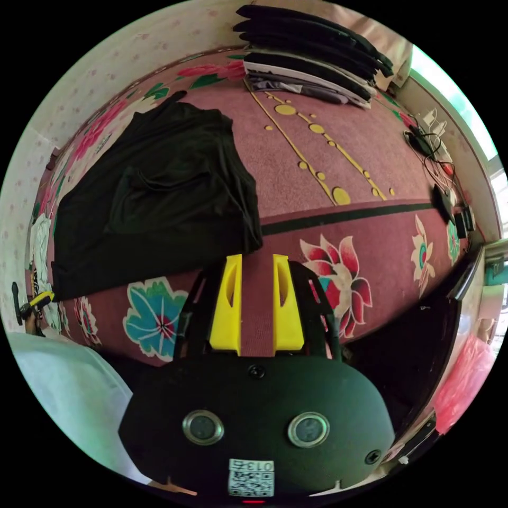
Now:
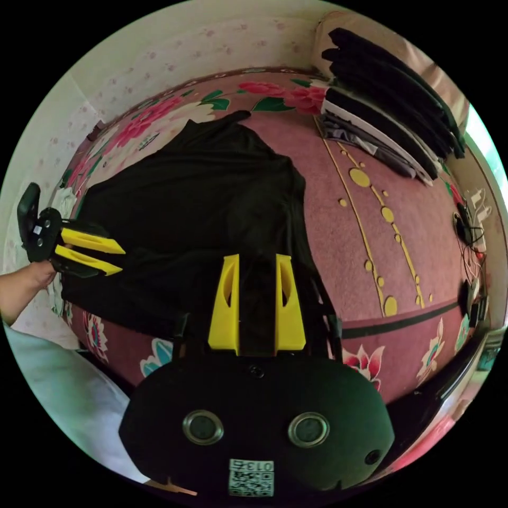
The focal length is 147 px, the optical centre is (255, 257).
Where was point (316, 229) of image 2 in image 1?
[245, 150]
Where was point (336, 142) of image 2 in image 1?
[263, 92]
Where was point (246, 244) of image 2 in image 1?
[188, 174]
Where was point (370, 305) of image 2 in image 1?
[315, 196]
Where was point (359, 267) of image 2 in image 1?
[293, 167]
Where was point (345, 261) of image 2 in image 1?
[278, 165]
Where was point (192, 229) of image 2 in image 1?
[146, 182]
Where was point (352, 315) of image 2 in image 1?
[298, 206]
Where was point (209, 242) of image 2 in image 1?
[160, 184]
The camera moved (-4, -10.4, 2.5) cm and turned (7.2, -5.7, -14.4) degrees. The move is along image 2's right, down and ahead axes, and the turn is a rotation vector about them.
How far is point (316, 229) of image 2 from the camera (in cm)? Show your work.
Same point in image 1: (245, 150)
Lens distortion: too large to triangulate
Estimated depth ≈ 19.6 cm
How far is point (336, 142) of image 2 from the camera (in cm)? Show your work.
Same point in image 1: (263, 92)
Lens distortion: too large to triangulate
Estimated depth ≈ 24.5 cm
